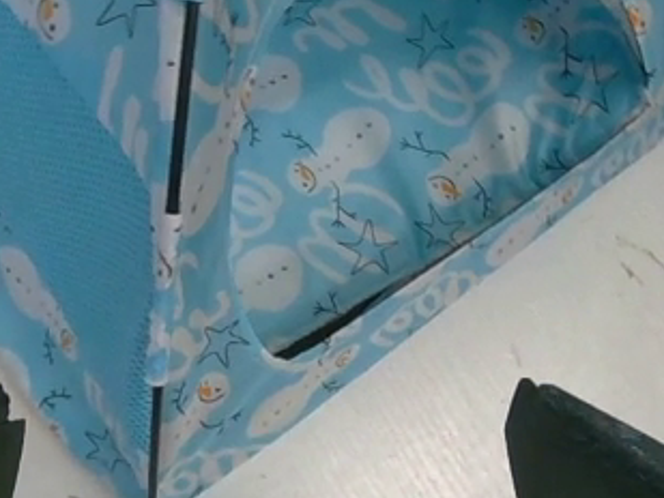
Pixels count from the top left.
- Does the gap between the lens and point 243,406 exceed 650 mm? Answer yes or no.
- no
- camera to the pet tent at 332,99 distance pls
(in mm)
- 447 mm
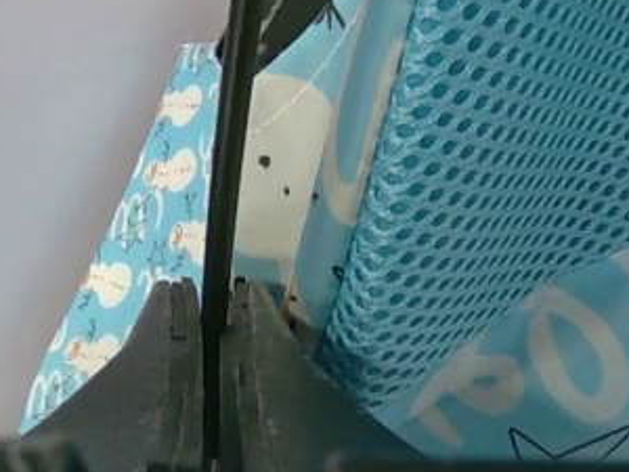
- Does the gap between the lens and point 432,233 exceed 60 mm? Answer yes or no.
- yes
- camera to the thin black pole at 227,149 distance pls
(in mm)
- 119 mm
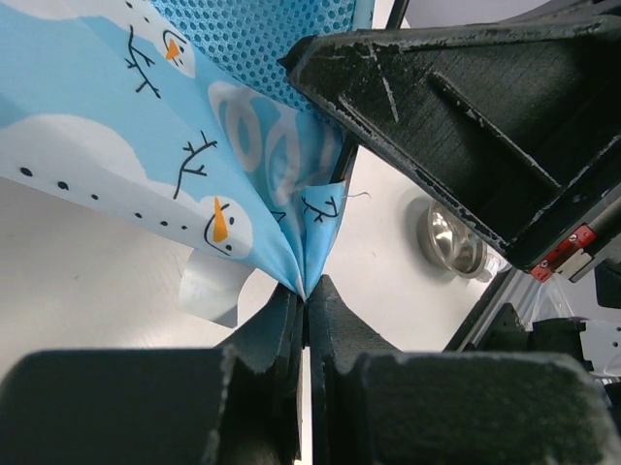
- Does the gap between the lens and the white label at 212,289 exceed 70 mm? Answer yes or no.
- yes
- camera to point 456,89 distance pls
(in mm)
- 97 mm
